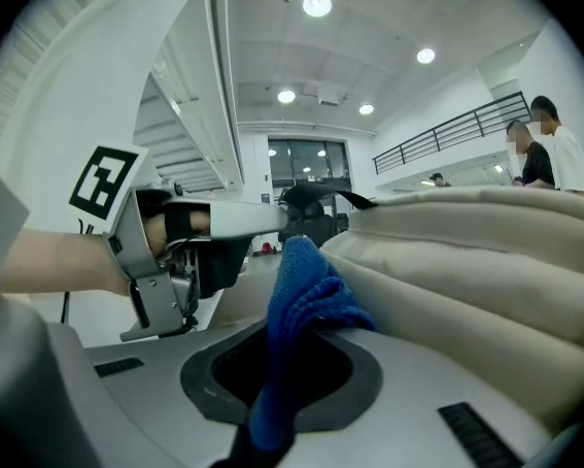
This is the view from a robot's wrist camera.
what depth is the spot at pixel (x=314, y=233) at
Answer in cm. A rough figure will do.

approximately 136 cm

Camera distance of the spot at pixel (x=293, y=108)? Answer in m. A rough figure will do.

approximately 5.06 m

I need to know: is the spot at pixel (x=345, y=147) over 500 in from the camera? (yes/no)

no

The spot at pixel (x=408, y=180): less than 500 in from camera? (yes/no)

yes

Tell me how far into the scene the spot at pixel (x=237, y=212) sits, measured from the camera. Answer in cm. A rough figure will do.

approximately 11 cm

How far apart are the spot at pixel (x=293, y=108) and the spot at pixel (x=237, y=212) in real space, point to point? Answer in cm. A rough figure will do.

approximately 689 cm

